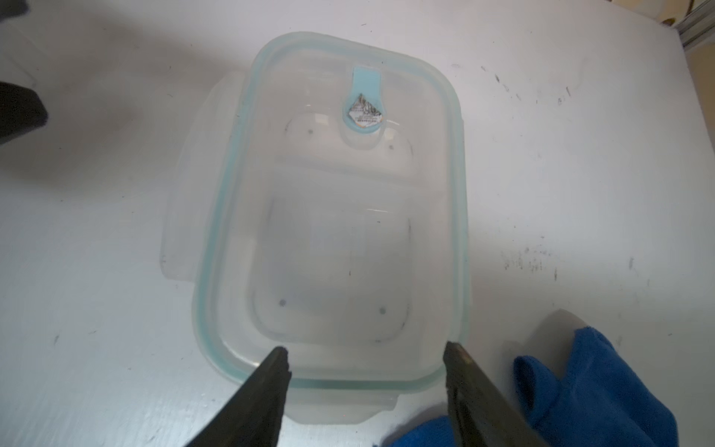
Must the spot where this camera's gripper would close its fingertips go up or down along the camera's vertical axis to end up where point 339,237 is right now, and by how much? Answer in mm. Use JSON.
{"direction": "up", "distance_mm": 37}

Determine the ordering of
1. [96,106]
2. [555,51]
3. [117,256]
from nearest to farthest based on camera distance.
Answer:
[117,256] < [96,106] < [555,51]

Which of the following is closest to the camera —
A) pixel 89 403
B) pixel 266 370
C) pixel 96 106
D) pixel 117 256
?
pixel 266 370

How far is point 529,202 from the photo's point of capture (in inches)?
10.39

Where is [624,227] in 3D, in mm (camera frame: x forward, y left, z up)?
(283, -296, -8)

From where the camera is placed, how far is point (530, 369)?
0.193 meters

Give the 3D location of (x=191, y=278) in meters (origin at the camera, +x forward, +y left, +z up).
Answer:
(0.177, 0.121, -0.039)

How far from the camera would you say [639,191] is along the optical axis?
306 millimetres

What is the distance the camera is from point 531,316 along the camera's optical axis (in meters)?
0.225

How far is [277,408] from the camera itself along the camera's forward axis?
8.7 cm

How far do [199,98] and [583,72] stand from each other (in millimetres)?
490

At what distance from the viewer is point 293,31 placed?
26.6cm

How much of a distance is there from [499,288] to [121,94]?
0.359 m

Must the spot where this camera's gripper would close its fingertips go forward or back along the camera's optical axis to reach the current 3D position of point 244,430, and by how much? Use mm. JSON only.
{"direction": "back", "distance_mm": 29}

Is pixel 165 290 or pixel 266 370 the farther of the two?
pixel 165 290

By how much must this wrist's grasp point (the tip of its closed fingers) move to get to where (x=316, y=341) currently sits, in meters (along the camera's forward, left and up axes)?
(0.087, 0.034, -0.032)

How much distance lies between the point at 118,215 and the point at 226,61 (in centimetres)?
15.6

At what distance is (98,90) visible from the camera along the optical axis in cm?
20.4

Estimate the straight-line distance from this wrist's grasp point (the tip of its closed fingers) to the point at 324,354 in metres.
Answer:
0.099

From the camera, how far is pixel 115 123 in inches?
7.80

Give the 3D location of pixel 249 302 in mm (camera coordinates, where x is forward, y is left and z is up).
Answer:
(181, 81, -56)

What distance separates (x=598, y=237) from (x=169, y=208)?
16.14 inches

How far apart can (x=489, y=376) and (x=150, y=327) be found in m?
0.251

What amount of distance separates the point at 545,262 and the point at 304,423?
0.813ft

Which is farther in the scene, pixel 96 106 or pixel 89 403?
pixel 96 106

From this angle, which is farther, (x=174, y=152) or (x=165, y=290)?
(x=174, y=152)

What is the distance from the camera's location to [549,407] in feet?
0.597
